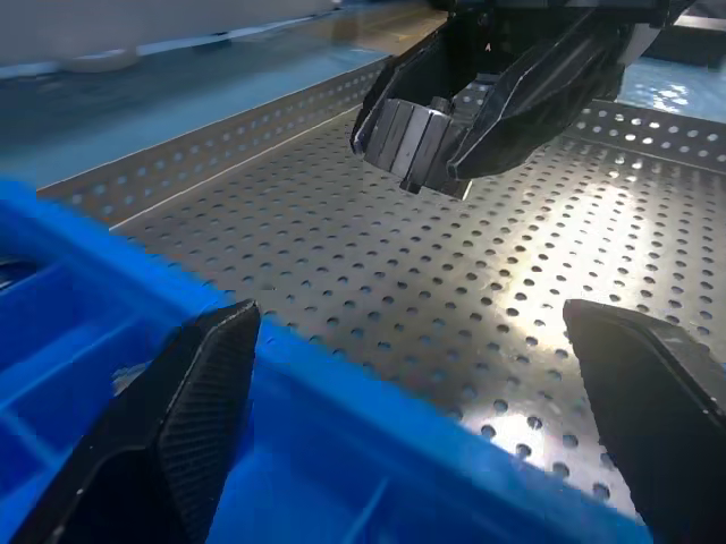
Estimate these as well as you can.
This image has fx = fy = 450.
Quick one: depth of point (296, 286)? 25.1 centimetres
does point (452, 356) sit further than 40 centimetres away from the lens no
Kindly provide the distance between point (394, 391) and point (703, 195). 35.8 centimetres
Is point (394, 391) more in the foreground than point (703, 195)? yes
